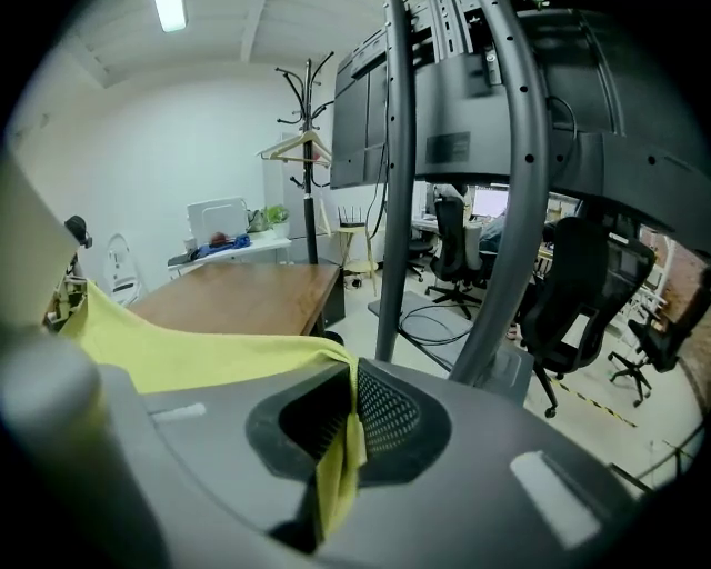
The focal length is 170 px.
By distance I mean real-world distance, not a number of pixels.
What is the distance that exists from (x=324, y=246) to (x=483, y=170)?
158.1cm

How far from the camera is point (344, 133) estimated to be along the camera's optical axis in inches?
21.46

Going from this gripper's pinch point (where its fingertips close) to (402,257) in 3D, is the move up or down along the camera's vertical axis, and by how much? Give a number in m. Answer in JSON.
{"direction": "up", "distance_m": 0.099}

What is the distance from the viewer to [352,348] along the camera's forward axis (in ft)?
3.975

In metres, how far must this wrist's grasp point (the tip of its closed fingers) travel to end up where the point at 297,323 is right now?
0.200

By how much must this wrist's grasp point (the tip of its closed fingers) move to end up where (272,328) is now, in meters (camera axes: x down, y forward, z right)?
(0.029, 0.159, -0.136)

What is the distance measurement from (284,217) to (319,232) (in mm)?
692

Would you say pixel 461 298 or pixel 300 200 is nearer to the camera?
pixel 300 200

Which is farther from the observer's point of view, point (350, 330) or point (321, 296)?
point (350, 330)

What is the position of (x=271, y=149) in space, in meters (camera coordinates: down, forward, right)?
(-0.606, 0.612, -0.390)

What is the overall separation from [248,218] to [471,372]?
153.4cm

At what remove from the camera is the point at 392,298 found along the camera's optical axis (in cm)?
36.3

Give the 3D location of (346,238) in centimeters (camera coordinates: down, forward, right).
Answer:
(-46.5, 181.9, -11.1)

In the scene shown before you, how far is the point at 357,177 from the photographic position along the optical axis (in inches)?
19.85

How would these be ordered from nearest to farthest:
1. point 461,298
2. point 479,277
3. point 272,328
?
point 272,328 → point 479,277 → point 461,298

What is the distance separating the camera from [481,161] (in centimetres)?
21.3

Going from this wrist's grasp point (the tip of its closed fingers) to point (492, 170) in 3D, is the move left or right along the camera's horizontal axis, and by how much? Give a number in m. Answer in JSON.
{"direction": "right", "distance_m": 0.234}

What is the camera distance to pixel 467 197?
3.687 feet

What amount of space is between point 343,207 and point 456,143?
70.76 inches

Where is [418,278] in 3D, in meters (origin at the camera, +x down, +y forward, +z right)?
(-0.028, 2.234, 0.857)

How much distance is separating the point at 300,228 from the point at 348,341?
1.008m

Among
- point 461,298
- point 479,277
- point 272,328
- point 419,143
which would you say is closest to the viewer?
point 272,328

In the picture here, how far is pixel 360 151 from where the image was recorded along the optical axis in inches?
19.13

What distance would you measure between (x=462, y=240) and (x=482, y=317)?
1233 millimetres

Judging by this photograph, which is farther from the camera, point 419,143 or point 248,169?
point 248,169

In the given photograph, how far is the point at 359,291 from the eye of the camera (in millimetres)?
1987

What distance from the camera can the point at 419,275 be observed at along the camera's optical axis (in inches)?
86.31
